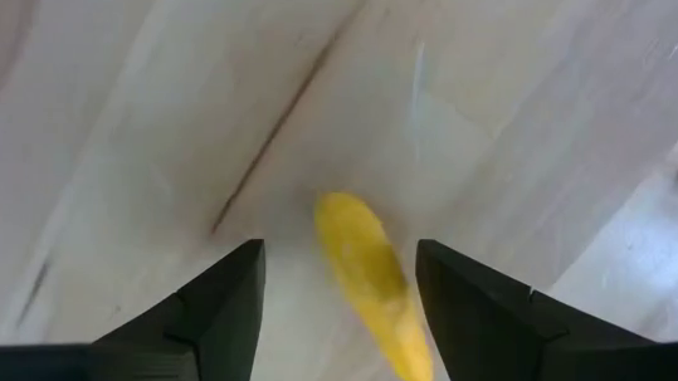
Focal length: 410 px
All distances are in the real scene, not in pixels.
Straight-line distance, the spot at 189,341 to the spot at 227,336: 1.3 centimeters.
Going straight from the spot at 63,204 to the spot at 318,298 covers 7.6 centimeters.
The picture puts the spot at 142,89 at a depth of 9.8 centimeters.
The Euclidean distance from the spot at 142,89 to the spot at 259,277 measures 5.4 centimeters.
In this image, the depth of the spot at 650,9 is roughly 10.4 centimeters.
The camera is separated from the spot at 63,204 by 10.5 centimeters.
In this image, the depth of the spot at 227,336 is roughly 6.8 centimeters.
The distance between the lens and the spot at 318,298 is 12.2 centimeters.
